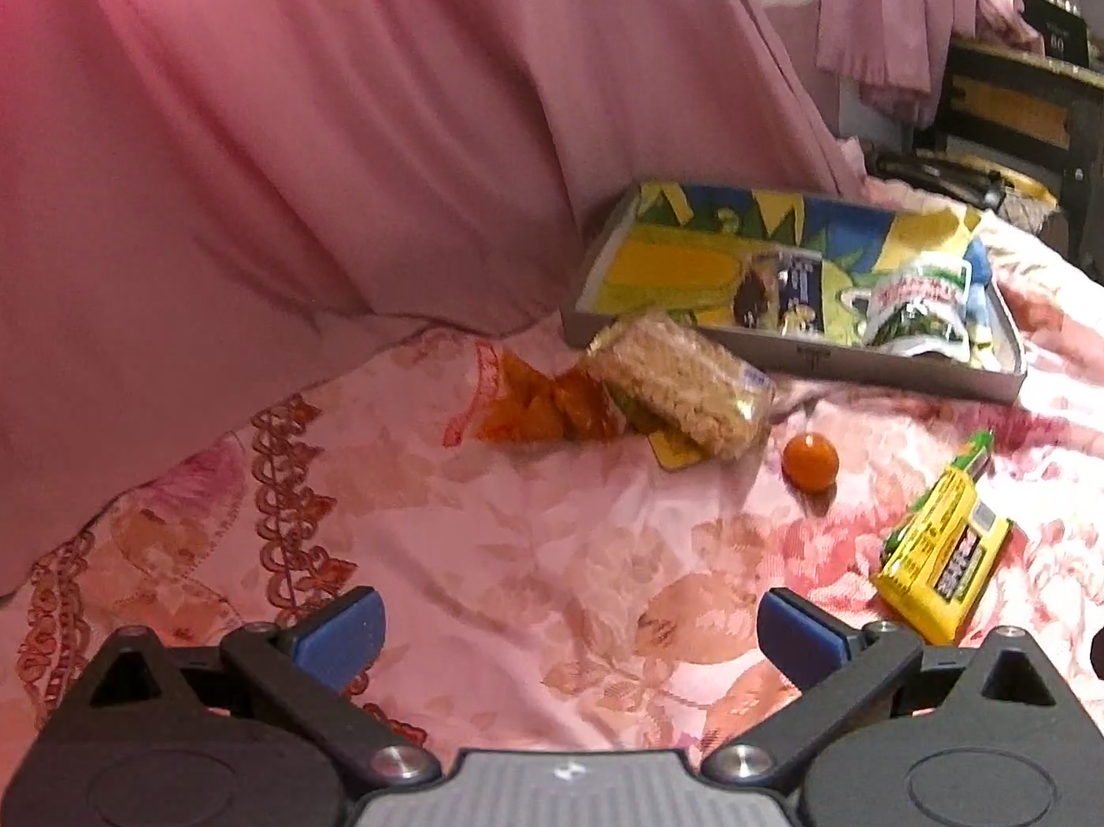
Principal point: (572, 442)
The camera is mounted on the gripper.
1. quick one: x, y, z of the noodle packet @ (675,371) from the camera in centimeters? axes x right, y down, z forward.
(6.0, -4.6, 33.5)
